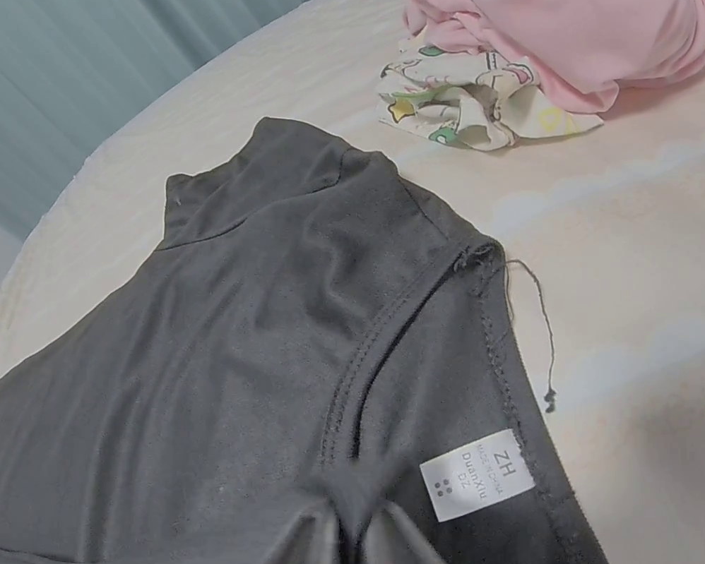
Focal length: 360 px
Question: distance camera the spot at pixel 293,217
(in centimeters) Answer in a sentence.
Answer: From the viewpoint of this photo, the spot at pixel 293,217 is 19.9 cm away.

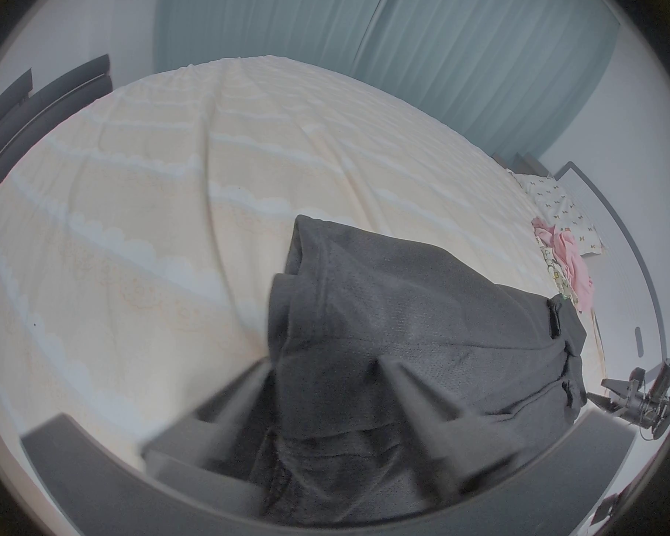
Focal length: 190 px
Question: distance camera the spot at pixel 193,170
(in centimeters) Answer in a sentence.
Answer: From the viewpoint of this photo, the spot at pixel 193,170 is 11.6 cm away.

